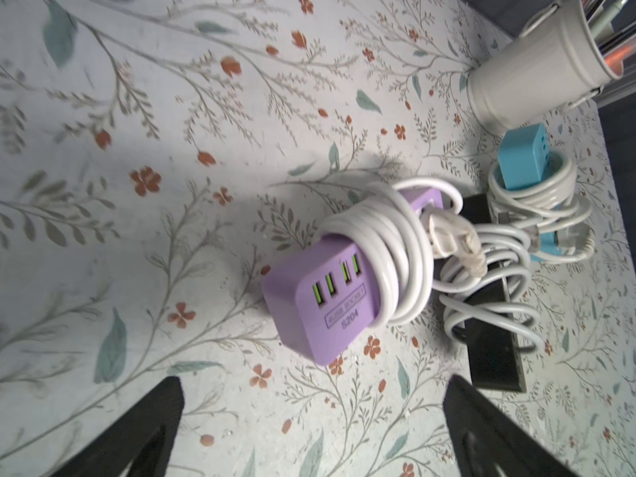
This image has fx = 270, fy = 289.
Question: Compute the depth of pixel (67, 284) in camera coordinates. Tell me briefly.
Answer: 13.5 centimetres from the camera.

Question: How far into the scene is pixel (462, 403), counting from the camera? Tell me briefly.
Answer: Depth: 8.5 centimetres.

Question: Which one is less deep in the scene, pixel (620, 169) or pixel (253, 194)? Tell me briefly.
Answer: The nearer one is pixel (253, 194).

